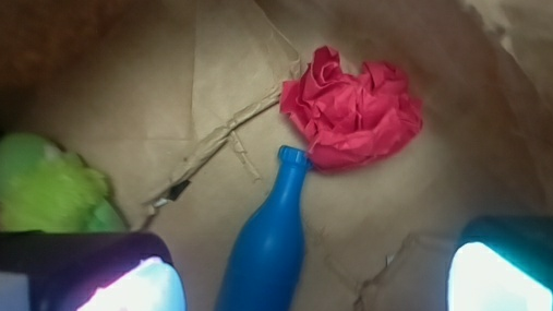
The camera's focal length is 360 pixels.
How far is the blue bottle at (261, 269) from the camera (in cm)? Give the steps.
Actual span ≈ 3.1 cm
Opposite edges: (229, 260), (297, 280)
Span in the image = √((297 - 229)² + (280 - 260)²) = 71 px
Depth = focal length · actual span / span in the image = 360 · 3.1 / 71 = 15.7 cm
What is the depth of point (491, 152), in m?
0.16
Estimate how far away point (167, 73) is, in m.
0.19
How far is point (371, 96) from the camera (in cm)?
13.3
